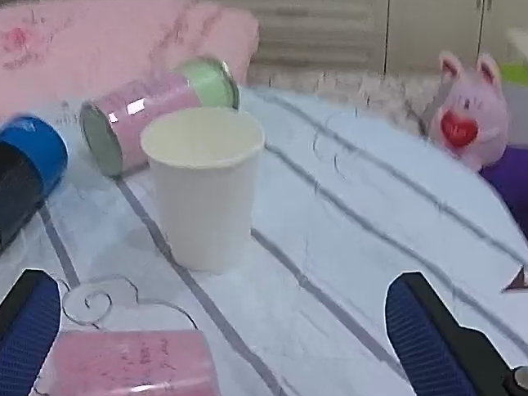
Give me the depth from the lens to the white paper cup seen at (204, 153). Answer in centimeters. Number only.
29.4
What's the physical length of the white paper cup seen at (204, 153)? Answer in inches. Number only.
4.0
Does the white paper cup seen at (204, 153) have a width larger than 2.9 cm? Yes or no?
yes
